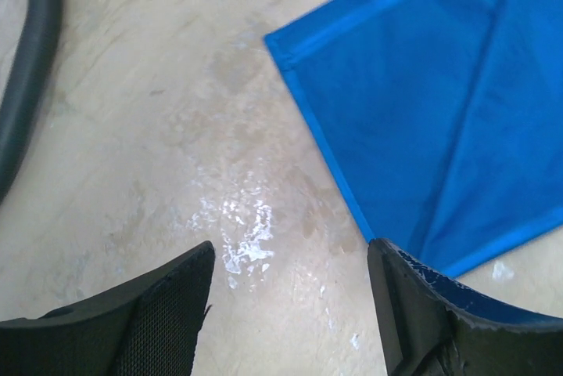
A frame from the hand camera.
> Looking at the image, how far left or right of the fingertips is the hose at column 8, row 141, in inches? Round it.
Left: 10 inches.
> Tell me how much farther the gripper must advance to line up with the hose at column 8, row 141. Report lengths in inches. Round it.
Approximately 6 inches.
